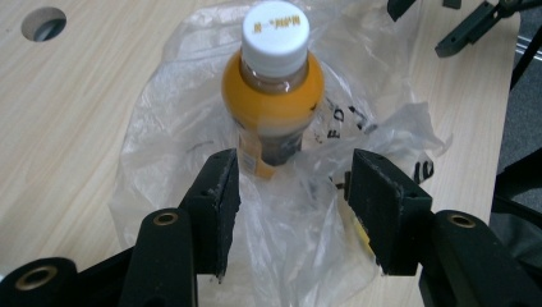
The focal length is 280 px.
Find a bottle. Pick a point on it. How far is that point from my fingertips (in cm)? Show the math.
Where the fingertips would meet: pixel (294, 172), depth: about 11.4 cm
Bottle: pixel (274, 76), depth: about 12.9 cm
Ahead = object depth - fingertip depth = 12.9 - 11.4 = 1.5 cm
Right of the fingertips: about -0.8 cm
Down from the fingertips: about -4.3 cm
Distance = sqrt(ahead^2 + right^2 + down^2) = sqrt(1.5^2 + (-0.8)^2 + (-4.3)^2) = 4.6 cm
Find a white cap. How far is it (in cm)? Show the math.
Location: (275, 23)
Edges: (242, 39), (307, 39)
Size in the image = 307 - 242 = 65 px
Real size: about 2.8 cm
Distance = focal length * real size / size in the image = 280 * 2.8 / 65 = 12.1 cm
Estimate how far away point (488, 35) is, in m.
0.324
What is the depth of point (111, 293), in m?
0.061
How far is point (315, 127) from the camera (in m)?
0.261
